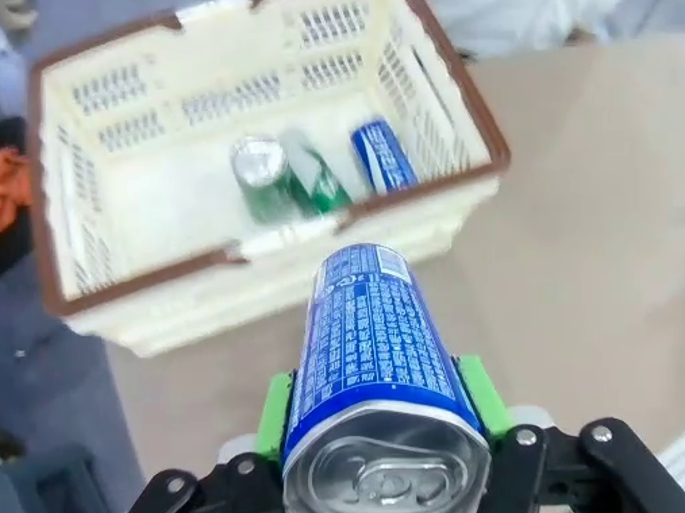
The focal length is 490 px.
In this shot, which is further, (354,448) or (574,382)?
(574,382)

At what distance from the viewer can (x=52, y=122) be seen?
394mm

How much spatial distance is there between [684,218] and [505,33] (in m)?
0.397

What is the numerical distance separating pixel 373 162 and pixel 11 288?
149.3 centimetres

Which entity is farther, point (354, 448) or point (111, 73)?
point (111, 73)

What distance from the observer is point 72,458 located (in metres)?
1.203

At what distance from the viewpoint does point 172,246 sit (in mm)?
550

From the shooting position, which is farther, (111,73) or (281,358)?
(281,358)

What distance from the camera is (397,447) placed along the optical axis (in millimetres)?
101

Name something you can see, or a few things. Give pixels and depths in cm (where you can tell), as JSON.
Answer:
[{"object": "slimmer green can", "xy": [314, 180], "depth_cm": 52.8}, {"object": "held blue can", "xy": [378, 367]}]

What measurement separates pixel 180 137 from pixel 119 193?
0.104 metres

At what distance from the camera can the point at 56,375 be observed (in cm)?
137.1

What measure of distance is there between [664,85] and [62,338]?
68.29 inches

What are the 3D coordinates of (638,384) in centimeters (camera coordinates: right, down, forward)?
(38.0, 16.8, 53.9)

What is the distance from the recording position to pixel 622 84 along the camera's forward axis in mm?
680

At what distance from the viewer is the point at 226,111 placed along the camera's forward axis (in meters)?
0.576

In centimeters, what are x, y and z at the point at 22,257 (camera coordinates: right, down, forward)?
(-84.0, 0.6, 109.6)

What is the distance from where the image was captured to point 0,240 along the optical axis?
1053 mm
